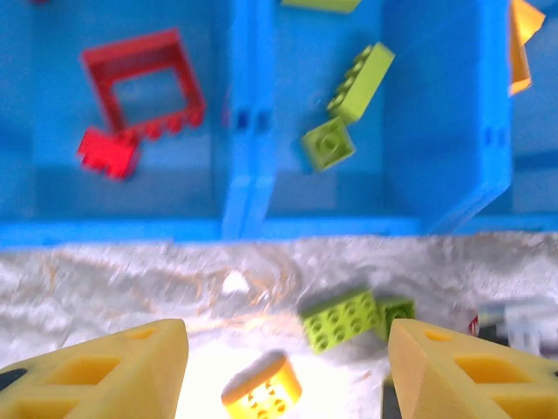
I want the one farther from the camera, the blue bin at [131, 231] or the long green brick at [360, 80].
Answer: The long green brick
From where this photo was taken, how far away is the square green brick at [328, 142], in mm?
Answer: 280 millimeters
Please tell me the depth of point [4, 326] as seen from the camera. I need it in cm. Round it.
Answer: 24 centimeters
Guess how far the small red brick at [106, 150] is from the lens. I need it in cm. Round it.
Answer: 22 centimeters
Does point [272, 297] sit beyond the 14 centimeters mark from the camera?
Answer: Yes
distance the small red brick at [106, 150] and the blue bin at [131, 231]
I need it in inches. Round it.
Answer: 2 inches
